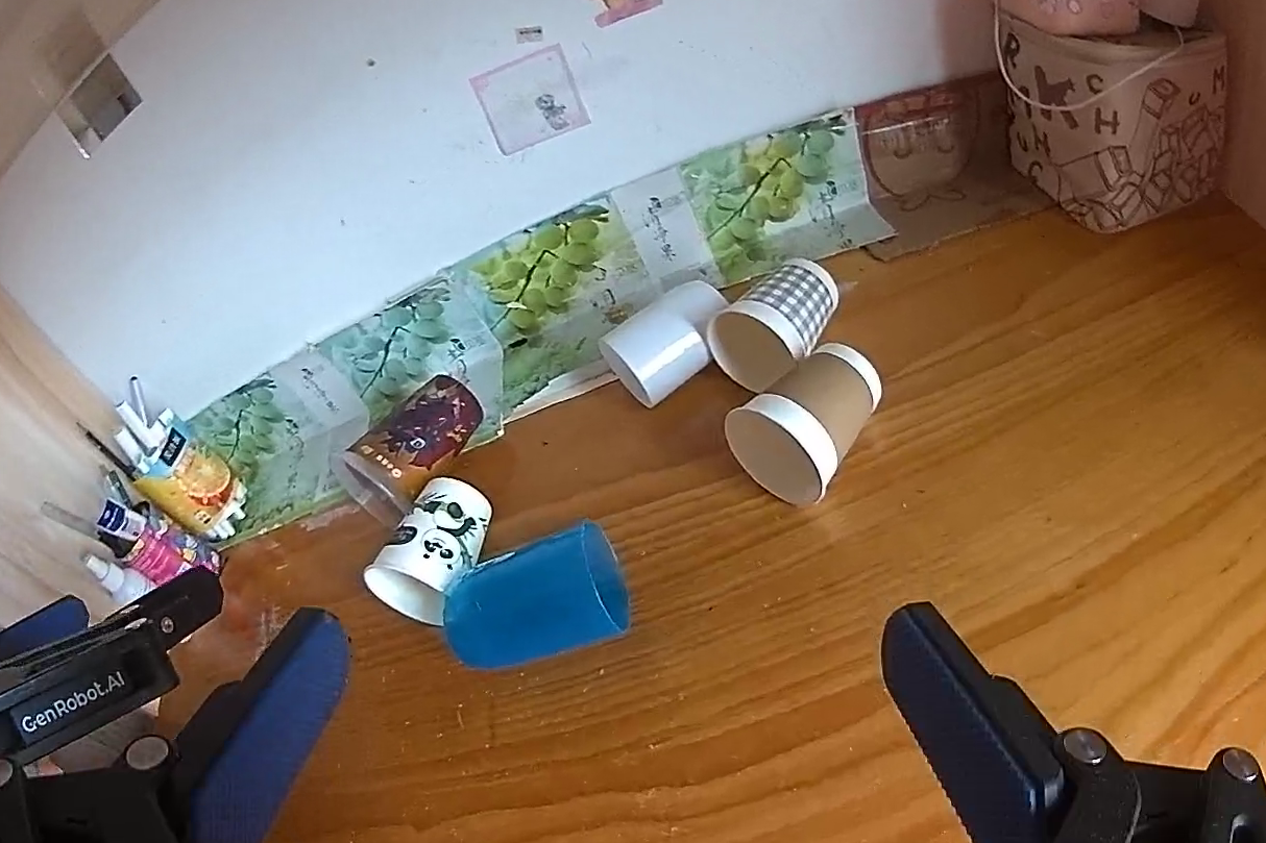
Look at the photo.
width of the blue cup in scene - 6.5 centimeters.
